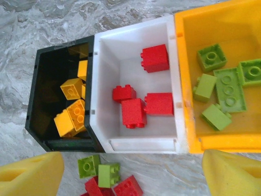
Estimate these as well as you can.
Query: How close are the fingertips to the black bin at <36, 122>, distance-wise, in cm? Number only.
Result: 23.9
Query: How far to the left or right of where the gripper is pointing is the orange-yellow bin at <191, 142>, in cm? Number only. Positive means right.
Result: 6.9
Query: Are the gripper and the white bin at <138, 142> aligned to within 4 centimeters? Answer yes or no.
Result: No.
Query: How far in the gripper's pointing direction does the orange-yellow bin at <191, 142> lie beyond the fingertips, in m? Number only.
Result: 0.073
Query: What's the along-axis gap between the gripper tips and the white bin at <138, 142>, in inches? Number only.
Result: 4.1
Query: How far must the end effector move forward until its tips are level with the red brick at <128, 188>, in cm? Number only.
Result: 8.5
